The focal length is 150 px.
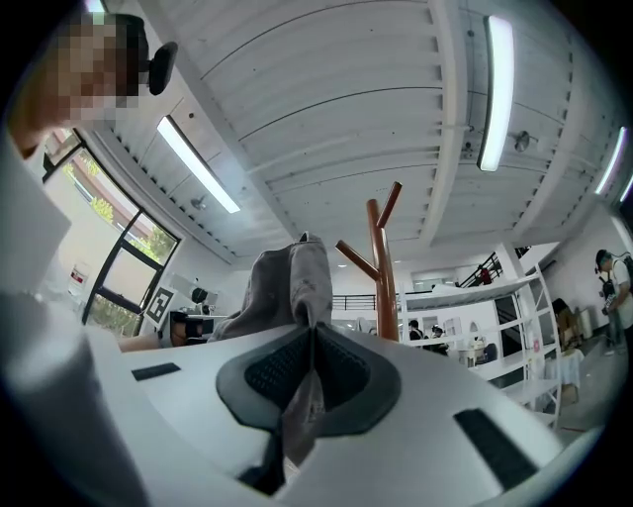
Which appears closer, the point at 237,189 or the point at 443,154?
the point at 443,154

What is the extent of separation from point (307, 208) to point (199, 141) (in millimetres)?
1541

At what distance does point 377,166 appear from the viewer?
1341mm

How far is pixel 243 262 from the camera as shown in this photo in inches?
130.51

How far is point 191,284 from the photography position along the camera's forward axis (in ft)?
6.652

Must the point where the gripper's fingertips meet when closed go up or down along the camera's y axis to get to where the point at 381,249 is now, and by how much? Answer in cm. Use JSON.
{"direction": "up", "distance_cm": 5.5}

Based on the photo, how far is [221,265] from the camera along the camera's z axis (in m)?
3.151

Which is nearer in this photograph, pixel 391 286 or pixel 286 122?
pixel 391 286

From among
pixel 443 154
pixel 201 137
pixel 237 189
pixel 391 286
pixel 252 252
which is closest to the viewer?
pixel 391 286

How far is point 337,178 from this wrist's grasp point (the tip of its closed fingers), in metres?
1.661

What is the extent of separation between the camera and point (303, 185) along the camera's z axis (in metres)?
1.650

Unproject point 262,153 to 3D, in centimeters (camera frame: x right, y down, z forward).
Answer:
(-55.1, -100.1, 136.1)

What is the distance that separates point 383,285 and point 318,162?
4.947 feet

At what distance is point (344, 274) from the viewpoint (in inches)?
264.18

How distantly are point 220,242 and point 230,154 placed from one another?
2.310 m

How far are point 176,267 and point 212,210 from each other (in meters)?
1.327

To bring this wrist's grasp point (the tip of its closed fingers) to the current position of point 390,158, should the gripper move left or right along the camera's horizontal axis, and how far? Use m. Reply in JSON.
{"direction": "right", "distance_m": 0.733}

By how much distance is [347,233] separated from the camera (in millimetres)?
2255

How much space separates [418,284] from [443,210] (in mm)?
6777

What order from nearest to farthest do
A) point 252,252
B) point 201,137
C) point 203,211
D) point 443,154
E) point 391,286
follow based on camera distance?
point 391,286, point 443,154, point 201,137, point 203,211, point 252,252

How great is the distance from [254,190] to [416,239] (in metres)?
2.431

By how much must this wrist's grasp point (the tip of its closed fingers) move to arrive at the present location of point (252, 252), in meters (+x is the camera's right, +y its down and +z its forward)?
(-1.351, -0.017, 2.995)

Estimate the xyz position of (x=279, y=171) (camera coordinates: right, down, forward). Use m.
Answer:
(-0.399, -0.865, 1.525)

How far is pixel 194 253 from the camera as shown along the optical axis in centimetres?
256.9

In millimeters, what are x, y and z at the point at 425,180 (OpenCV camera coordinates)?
(1203, -761, 1343)

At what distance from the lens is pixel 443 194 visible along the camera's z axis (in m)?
1.235

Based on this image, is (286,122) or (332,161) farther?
(332,161)
